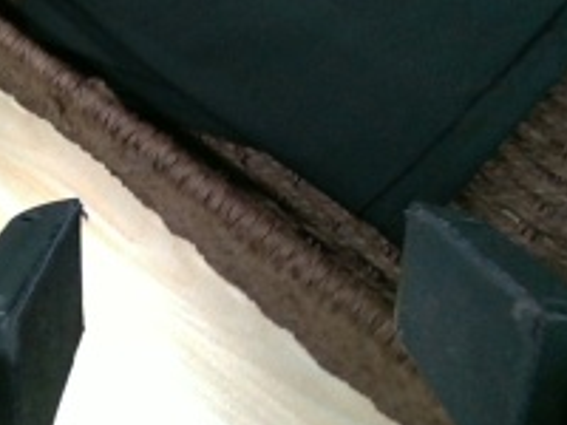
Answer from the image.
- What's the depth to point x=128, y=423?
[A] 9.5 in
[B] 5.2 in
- A
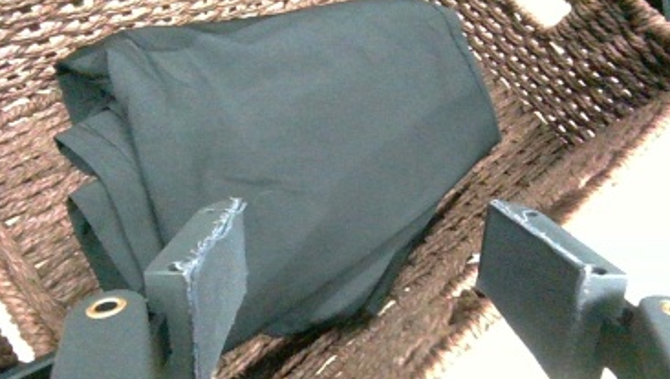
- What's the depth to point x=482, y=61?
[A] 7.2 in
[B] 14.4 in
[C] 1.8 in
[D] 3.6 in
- B
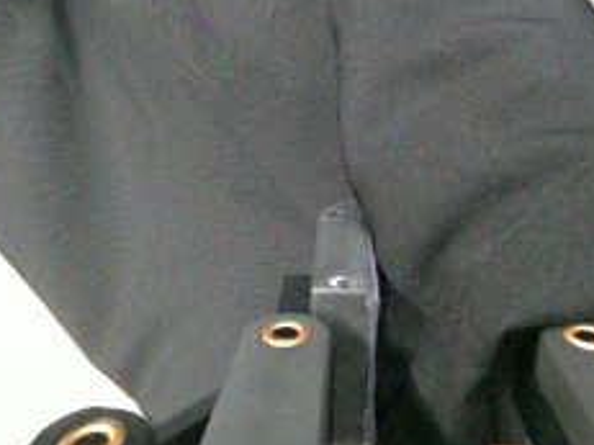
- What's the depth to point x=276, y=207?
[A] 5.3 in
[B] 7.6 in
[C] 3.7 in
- A
